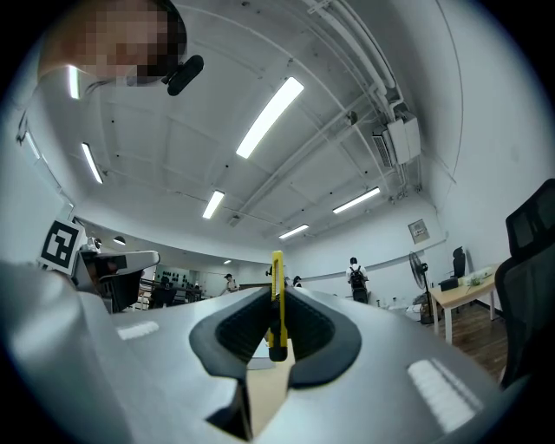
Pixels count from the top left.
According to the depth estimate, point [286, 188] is 3.37 m from the camera.
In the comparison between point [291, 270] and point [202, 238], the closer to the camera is point [202, 238].
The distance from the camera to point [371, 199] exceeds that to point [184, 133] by 1.47 m.
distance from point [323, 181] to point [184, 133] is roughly 3.35 m
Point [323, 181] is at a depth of 3.16 m.
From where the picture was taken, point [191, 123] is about 1.84 m away.
